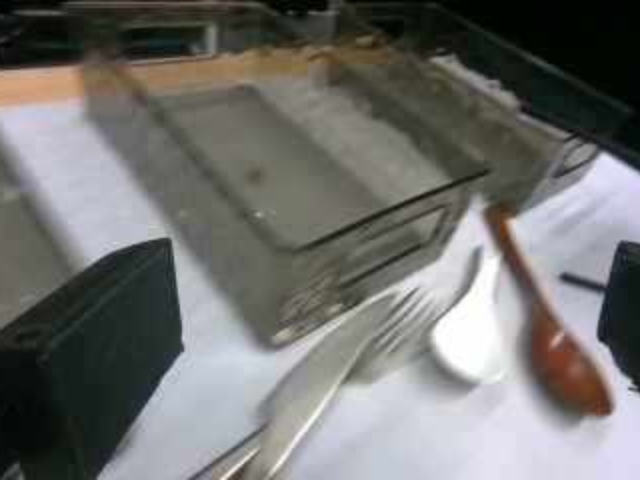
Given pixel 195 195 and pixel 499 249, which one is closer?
pixel 195 195

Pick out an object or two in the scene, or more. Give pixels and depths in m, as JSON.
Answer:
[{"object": "silver metal fork", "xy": [381, 353], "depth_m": 0.232}]

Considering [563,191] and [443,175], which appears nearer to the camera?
[443,175]

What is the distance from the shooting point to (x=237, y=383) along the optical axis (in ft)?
0.69

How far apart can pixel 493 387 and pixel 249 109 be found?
29.9cm

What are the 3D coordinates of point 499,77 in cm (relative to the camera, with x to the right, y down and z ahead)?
(19.9, -18.1, 46.8)

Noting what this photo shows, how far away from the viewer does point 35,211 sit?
0.17m

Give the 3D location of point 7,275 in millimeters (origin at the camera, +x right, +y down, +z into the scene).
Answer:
(-156, 18, 226)

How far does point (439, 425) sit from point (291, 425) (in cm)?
7.5

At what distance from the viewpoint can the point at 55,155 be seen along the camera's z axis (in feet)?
0.99

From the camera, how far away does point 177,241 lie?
0.870ft

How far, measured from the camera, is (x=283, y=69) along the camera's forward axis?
378mm

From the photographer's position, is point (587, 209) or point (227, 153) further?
point (587, 209)

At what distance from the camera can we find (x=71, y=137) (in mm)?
319

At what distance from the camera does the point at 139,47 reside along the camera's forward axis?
0.34 metres

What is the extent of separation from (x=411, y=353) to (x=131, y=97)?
0.690ft

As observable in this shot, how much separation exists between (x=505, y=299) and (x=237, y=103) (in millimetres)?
280

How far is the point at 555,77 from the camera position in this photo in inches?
16.71
